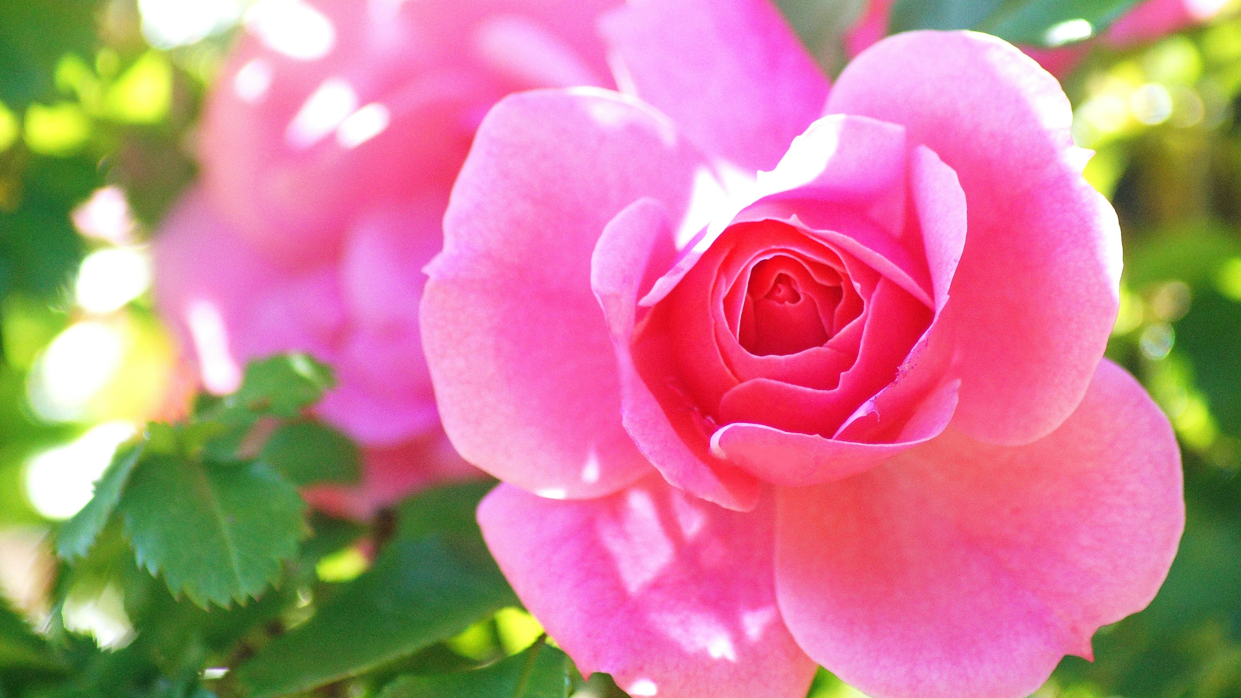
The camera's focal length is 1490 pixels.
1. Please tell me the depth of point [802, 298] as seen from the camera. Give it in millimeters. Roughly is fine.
160
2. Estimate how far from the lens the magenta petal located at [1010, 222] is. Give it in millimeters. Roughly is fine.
156
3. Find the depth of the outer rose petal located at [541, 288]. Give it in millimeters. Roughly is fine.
162
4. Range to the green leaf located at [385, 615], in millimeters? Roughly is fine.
178
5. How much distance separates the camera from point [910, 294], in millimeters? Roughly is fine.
156
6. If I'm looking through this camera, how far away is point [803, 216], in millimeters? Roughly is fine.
156
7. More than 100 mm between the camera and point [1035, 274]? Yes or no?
yes
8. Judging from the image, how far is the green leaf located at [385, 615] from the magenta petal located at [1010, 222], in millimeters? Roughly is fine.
85
